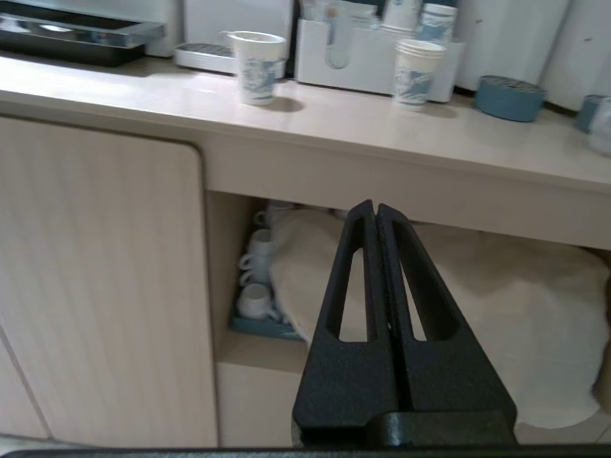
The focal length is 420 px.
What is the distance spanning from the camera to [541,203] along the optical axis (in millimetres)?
545

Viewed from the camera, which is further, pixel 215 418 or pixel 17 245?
pixel 215 418

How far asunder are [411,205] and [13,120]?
538 millimetres

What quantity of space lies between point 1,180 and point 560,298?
37.96 inches

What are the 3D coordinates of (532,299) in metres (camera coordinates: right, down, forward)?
(0.436, 0.135, 0.766)

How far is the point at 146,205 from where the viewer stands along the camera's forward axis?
624mm

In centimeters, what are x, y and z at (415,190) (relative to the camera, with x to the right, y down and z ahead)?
(15.1, -5.3, 56.1)

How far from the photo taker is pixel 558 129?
691 millimetres

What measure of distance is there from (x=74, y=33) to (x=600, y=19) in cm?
86.2

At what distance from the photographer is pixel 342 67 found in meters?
0.72

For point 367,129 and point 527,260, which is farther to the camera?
point 527,260

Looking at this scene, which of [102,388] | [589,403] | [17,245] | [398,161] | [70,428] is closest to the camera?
[398,161]

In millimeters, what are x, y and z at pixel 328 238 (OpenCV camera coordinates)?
(49, 19, 850)

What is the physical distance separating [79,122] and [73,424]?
75.7 cm

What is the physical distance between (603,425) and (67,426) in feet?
3.84

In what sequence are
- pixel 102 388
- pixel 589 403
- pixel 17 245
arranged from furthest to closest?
pixel 102 388 > pixel 589 403 > pixel 17 245

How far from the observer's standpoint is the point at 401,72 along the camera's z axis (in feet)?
2.16

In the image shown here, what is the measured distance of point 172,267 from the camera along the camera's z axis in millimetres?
684

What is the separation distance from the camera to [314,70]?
28.49 inches

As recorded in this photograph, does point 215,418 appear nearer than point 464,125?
No

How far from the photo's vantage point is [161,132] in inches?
22.39

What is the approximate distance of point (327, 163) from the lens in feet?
1.83

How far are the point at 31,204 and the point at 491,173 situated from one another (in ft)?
2.16
